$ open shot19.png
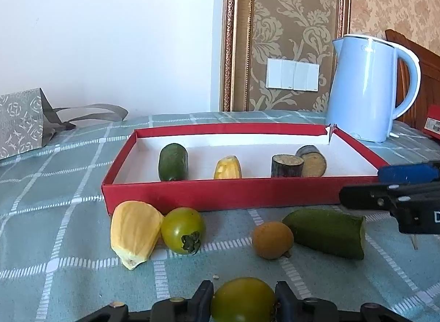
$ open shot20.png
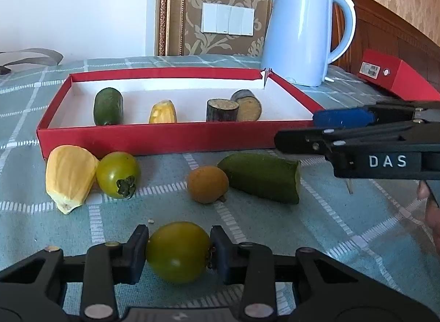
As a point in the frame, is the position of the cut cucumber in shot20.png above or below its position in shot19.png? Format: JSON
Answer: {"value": "above"}
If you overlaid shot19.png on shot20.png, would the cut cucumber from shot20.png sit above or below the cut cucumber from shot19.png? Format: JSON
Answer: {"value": "above"}
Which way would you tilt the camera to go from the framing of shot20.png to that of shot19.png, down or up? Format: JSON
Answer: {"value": "up"}
